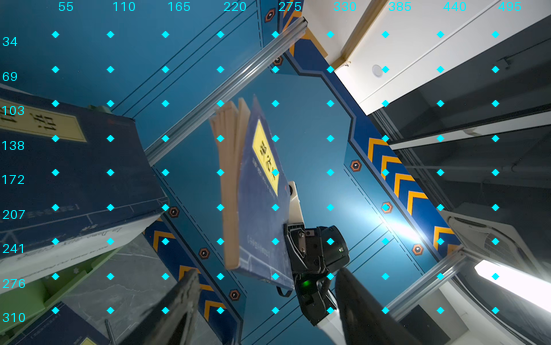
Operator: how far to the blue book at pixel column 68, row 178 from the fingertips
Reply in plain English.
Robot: The straight-line distance between the gripper tips and the blue book at pixel column 68, row 178 is 19.5cm.
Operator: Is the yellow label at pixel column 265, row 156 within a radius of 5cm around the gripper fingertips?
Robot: no
